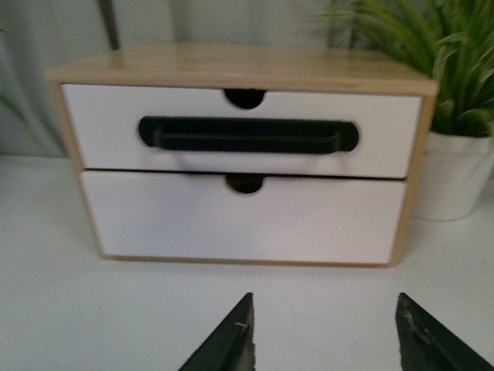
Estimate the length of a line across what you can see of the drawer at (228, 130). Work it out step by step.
Real size ≈ 31.9 cm
Edge pixels: (73, 125), (414, 137)
Apparent size = sqrt((414 - 73)^2 + (137 - 125)^2) = 341 px
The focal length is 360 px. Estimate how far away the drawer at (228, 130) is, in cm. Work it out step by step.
Distance = focal length * real size / apparent size = 360 * 31.9 / 341 = 33.7 cm
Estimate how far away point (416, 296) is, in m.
0.388
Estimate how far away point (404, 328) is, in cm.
9.2
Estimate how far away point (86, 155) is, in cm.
34.8
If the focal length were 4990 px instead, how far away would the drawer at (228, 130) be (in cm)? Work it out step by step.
Distance = focal length * real size / apparent size = 4990 * 31.9 / 341 = 466.8 cm
